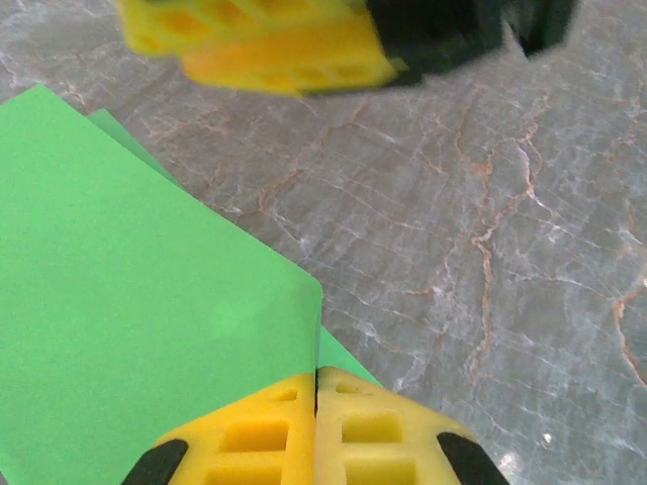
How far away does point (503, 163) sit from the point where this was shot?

21.1 cm.

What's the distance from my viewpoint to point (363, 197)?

18.4 cm.

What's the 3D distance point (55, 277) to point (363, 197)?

12.7 cm.

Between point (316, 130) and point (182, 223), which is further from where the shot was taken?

Point (316, 130).

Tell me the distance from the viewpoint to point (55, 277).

14.0 cm.

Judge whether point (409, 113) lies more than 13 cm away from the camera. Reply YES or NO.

YES.

